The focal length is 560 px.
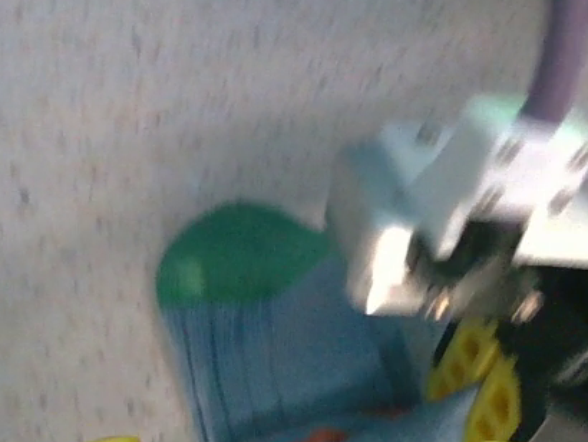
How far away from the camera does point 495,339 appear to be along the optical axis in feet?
0.540

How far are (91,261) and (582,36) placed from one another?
18.0cm

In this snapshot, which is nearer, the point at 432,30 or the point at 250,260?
the point at 250,260

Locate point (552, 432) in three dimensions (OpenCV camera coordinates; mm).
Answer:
(68, 56, 142)

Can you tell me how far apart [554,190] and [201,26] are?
0.204 m

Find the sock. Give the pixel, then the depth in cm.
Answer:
(270, 381), 19.9 cm

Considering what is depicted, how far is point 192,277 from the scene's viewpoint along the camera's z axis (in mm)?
207

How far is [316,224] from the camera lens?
0.791 ft

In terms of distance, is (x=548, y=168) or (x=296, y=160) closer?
(x=548, y=168)

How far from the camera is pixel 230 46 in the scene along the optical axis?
0.264m

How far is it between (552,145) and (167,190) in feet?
0.545

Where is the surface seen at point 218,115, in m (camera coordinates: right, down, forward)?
(-0.033, -0.046, 0.249)

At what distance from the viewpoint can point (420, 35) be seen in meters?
0.296

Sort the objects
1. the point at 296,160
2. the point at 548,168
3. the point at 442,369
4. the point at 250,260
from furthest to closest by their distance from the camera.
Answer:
the point at 296,160
the point at 250,260
the point at 442,369
the point at 548,168

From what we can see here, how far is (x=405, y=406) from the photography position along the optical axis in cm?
20.8

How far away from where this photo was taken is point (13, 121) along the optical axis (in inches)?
8.87

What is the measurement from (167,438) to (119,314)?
49 mm

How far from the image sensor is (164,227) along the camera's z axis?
22.4 centimetres
